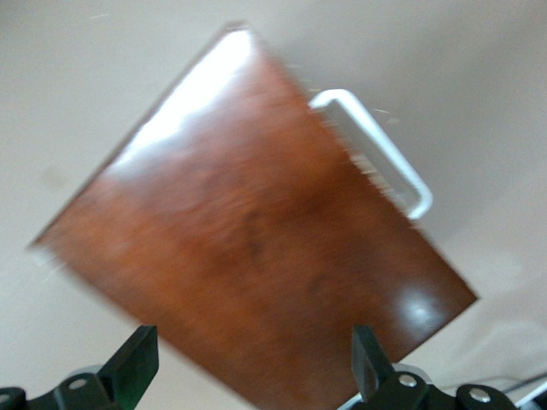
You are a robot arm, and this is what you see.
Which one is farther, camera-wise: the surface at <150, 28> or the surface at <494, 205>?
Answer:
surface at <494, 205>
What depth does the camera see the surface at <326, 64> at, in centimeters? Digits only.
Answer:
45.3
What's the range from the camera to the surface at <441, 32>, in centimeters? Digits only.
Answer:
45.0
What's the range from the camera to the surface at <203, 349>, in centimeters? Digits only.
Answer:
32.6
